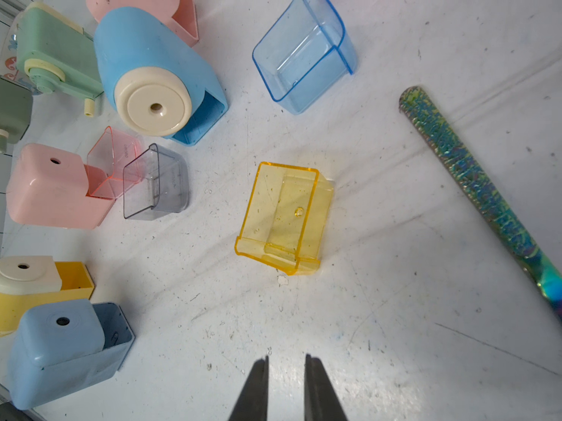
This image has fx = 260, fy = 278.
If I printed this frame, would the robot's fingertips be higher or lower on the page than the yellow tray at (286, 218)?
In the frame, the robot's fingertips appear lower than the yellow tray at (286, 218).
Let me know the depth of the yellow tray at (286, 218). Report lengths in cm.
It's about 19 cm away.
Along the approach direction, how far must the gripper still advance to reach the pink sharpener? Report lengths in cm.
Something like 17 cm.
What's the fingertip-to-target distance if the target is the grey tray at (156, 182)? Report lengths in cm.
Close to 20 cm.
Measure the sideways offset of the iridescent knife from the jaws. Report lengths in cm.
11 cm to the right, roughly.
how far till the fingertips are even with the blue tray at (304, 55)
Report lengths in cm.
17 cm from the fingertips.
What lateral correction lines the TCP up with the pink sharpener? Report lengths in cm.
Roughly 23 cm to the left for the pink sharpener.
